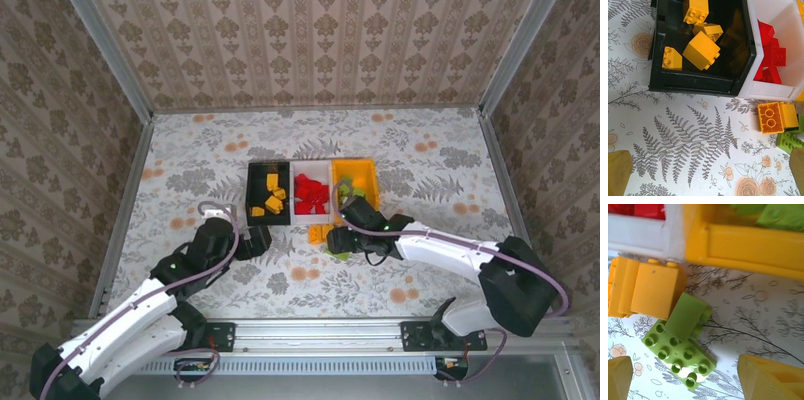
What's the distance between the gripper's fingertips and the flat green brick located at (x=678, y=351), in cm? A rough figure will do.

4 centimeters

